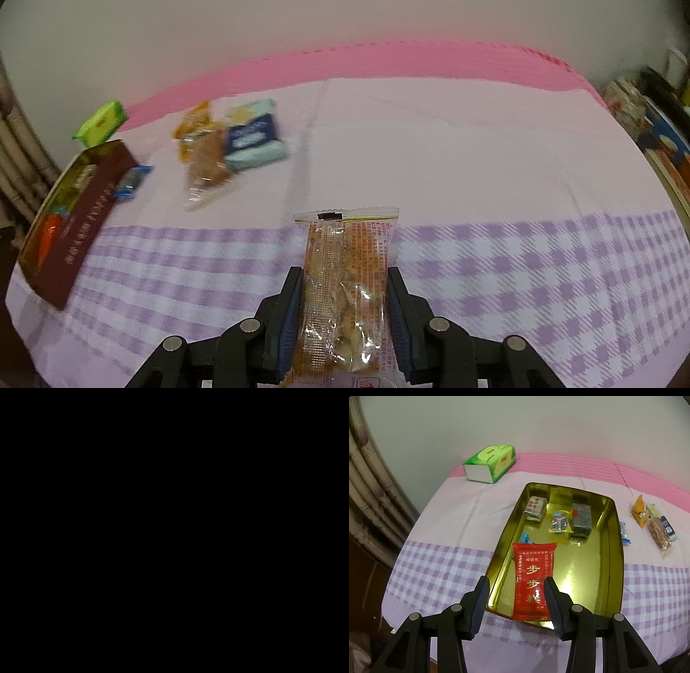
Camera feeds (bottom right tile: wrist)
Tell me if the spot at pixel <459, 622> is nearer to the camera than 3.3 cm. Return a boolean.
false
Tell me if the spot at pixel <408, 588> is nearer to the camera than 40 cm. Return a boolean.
true
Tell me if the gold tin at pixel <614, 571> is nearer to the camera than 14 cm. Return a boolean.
false
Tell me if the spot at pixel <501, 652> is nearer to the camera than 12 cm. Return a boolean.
false
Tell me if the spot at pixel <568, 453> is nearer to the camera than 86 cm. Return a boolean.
true
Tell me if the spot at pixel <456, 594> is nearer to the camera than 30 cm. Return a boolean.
true
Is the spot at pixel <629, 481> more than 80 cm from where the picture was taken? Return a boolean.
false
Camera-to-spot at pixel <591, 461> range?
The spot at pixel <591, 461> lies at roughly 41.1 cm from the camera.
